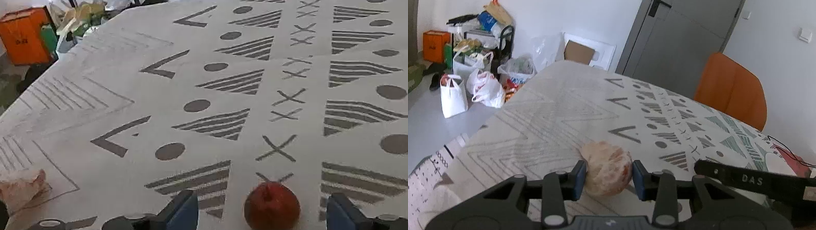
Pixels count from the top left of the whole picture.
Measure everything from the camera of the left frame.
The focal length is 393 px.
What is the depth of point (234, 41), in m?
0.324
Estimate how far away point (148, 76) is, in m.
0.308
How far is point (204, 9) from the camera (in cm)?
39.2
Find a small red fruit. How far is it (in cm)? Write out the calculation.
Position in the image: (271, 209)
Edge pixels: (251, 190), (291, 229)
Span in pixels = √((291 − 251)² + (229 − 190)²) = 56 px
Real span ≈ 2.5 cm
Distance from the camera = focal length × real span ÷ span in pixels = 393 × 2.5 ÷ 56 = 17.5 cm
